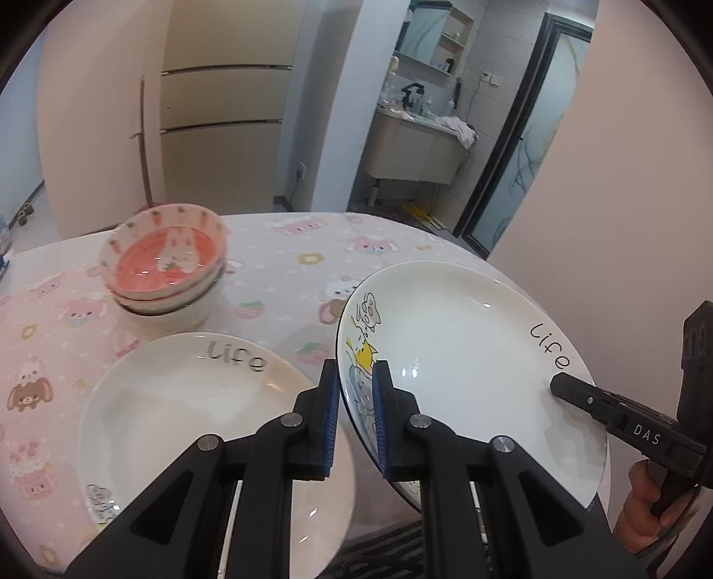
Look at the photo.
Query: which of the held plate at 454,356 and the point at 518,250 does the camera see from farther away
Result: The point at 518,250 is further.
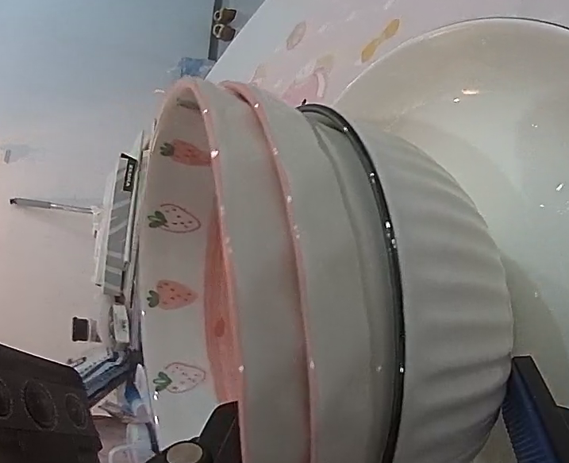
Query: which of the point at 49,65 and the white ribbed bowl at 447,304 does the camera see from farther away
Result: The point at 49,65 is further.
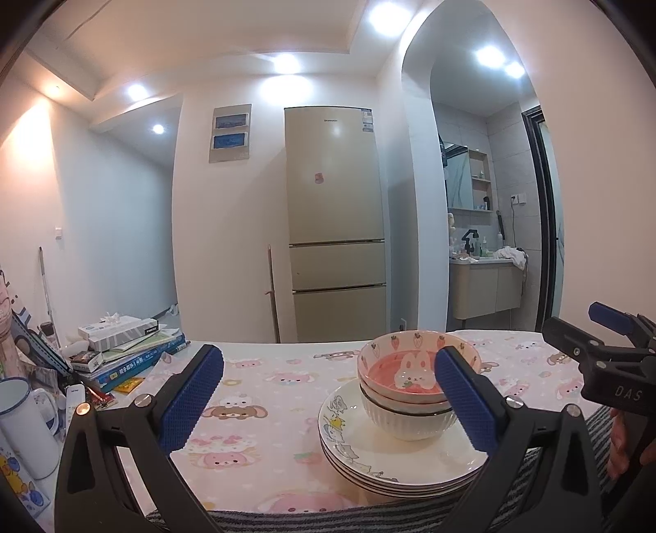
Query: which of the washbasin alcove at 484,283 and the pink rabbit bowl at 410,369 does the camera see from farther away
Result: The washbasin alcove is further.
